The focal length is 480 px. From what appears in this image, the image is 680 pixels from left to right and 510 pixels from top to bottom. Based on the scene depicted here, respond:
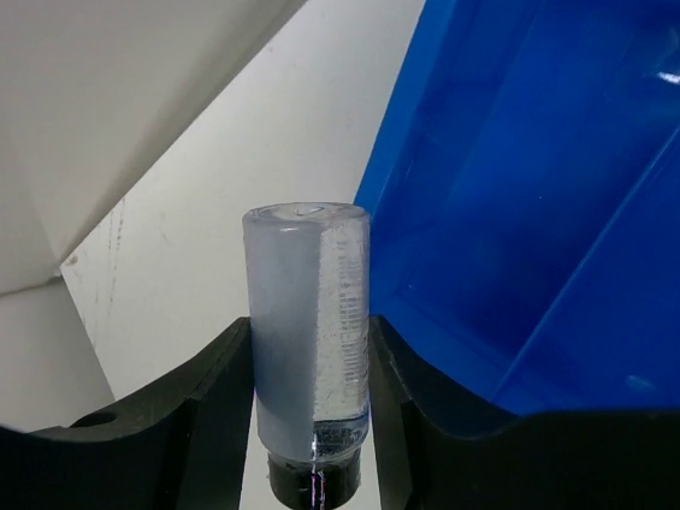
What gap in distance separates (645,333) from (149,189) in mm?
429

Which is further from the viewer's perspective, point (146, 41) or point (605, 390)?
point (146, 41)

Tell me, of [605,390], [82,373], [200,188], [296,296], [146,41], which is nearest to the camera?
[296,296]

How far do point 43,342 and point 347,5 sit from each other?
68.5 cm

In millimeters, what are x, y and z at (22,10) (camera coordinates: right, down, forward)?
(-163, -126, 240)

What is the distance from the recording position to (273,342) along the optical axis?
125 millimetres

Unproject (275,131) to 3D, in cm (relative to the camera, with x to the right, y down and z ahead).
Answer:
(-4.8, -9.0, 34.9)

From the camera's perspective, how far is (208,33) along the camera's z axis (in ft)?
1.07

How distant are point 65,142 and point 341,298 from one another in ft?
1.16

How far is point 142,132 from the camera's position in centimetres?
41.9

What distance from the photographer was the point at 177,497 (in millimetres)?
66

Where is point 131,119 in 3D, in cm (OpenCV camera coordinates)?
(-17.2, -11.2, 38.9)

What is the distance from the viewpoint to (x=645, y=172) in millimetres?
208

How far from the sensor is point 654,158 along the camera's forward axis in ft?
0.67

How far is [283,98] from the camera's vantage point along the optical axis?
337 mm

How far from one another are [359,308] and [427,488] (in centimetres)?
7.2

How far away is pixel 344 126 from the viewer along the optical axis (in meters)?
0.31

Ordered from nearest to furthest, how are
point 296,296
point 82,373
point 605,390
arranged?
point 296,296
point 605,390
point 82,373

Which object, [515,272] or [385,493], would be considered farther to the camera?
[515,272]

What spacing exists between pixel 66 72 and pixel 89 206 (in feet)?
0.84

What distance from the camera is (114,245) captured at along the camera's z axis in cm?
54.6

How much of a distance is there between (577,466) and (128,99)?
1.292 feet
